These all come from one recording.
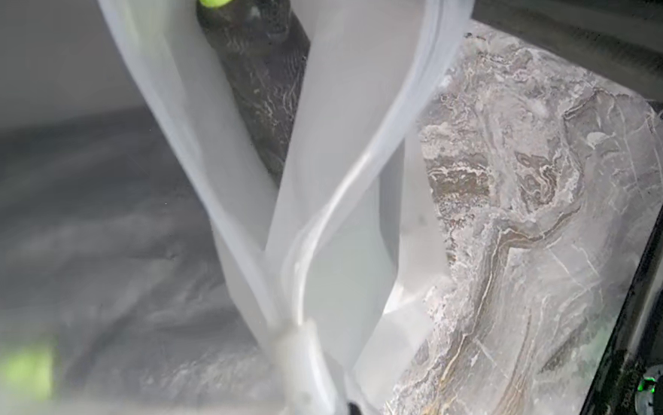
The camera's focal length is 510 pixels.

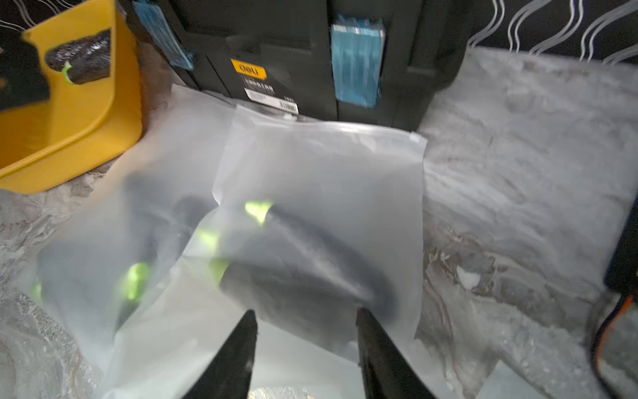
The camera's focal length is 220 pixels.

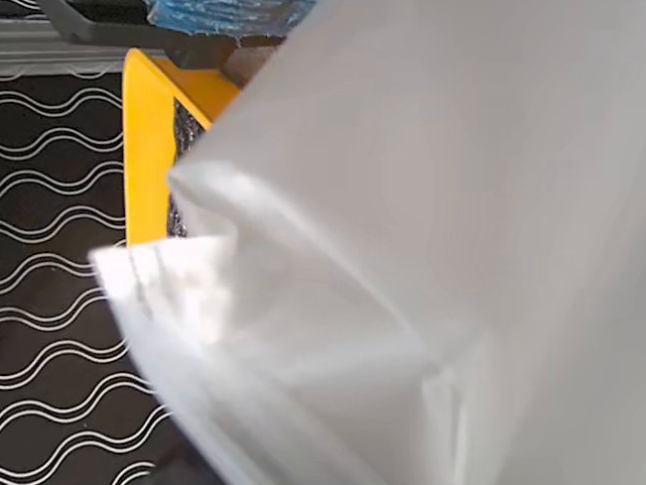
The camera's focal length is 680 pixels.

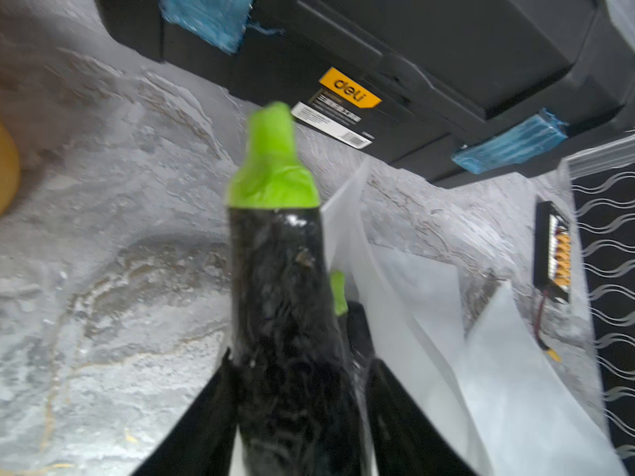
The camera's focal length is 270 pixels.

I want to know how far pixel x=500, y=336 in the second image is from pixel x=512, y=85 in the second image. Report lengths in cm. 28.8 cm
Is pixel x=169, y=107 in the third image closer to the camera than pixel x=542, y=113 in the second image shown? no
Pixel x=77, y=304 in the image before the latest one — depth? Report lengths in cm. 72.8 cm
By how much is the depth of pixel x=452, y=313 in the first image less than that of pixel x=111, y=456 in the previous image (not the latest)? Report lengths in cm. 33.0 cm
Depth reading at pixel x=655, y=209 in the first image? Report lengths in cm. 49.1 cm
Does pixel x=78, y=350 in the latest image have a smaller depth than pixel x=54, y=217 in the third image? yes
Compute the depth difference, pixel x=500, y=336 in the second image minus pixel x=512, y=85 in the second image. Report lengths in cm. -9.2 cm
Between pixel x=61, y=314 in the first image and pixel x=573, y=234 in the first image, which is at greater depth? pixel x=573, y=234 in the first image
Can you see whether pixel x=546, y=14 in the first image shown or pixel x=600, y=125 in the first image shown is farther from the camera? pixel x=600, y=125 in the first image shown
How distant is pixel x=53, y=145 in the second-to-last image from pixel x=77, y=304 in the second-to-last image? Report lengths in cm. 15.7 cm
